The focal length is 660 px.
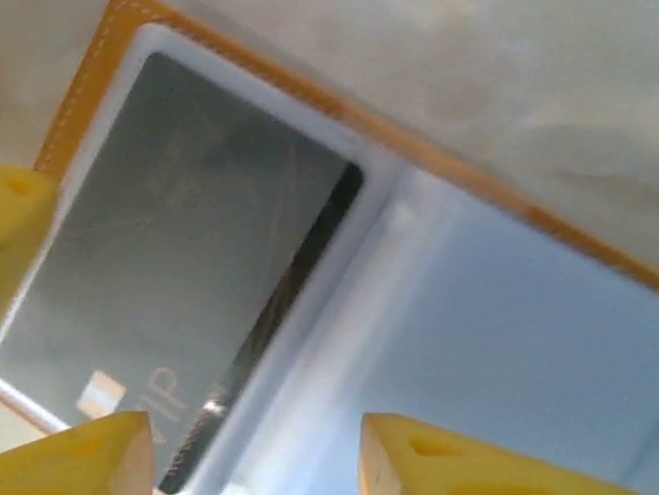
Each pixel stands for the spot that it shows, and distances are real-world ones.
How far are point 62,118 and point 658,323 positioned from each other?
13.7cm

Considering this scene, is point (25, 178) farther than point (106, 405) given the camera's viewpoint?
No

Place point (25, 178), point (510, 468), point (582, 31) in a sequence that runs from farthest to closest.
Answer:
1. point (582, 31)
2. point (25, 178)
3. point (510, 468)

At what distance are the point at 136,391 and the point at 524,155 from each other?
0.322 feet

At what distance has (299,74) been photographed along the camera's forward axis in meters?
0.15

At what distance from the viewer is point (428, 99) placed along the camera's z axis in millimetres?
142

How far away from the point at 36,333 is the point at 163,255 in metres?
0.04

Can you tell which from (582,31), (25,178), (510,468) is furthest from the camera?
(582,31)

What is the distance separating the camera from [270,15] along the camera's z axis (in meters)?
0.15

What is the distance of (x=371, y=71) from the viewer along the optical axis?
0.14m

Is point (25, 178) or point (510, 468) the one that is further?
point (25, 178)

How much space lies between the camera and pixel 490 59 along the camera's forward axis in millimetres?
139

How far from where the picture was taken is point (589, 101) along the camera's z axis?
13.7 cm

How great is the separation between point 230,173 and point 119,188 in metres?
0.03

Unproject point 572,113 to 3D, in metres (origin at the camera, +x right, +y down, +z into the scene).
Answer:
(0.049, -0.027, 0.138)

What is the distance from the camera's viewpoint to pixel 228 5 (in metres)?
0.15

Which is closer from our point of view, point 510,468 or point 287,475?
point 510,468

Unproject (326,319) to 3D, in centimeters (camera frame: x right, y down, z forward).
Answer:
(-0.1, 1.5, 13.8)

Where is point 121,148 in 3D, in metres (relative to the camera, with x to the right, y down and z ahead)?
(-0.046, -0.022, 0.141)

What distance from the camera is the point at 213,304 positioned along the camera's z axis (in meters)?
0.14

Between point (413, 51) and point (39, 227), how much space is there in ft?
0.28

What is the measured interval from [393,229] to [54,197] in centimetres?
6.7

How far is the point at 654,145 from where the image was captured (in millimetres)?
136
